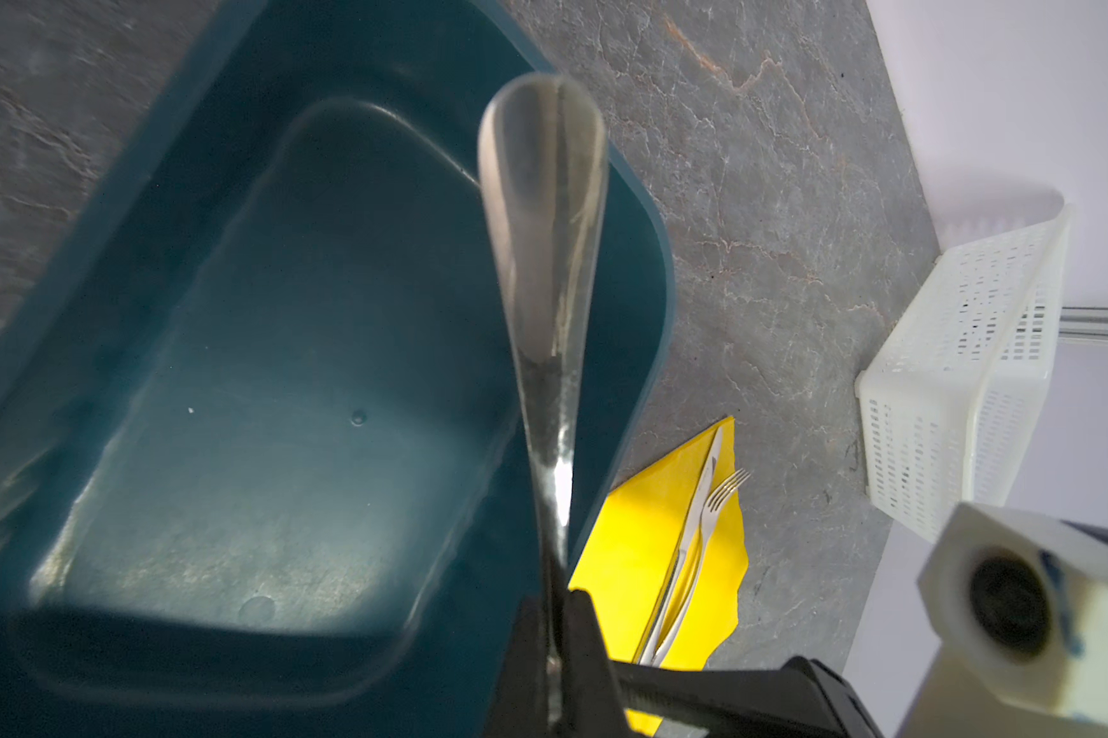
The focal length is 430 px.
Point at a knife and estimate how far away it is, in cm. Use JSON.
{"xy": [716, 443], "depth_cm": 32.7}
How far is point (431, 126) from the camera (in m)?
0.167
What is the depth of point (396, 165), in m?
0.170
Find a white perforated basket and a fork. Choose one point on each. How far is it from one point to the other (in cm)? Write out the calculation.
White perforated basket: at (954, 383), depth ≈ 38.0 cm
Fork: at (729, 486), depth ≈ 34.7 cm
Offset in the image plane ≈ 22.7 cm
Depth offset = 38.0 - 34.7 = 3.3 cm
Straight-line distance = √(offset in the image plane² + depth offset²) = √(22.7² + 3.3²) = 22.9 cm
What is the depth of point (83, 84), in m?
0.123
